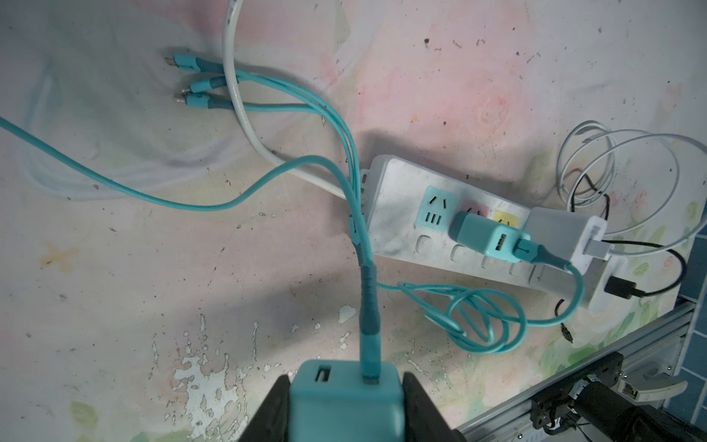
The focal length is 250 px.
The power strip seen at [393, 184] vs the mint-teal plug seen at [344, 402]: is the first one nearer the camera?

No.

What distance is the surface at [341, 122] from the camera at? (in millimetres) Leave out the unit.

198

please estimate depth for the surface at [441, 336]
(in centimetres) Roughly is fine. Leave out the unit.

31

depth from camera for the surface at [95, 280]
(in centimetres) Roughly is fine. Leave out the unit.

18

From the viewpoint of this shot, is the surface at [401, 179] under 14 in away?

Yes.

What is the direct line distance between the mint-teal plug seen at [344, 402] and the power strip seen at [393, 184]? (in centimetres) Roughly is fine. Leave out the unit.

15

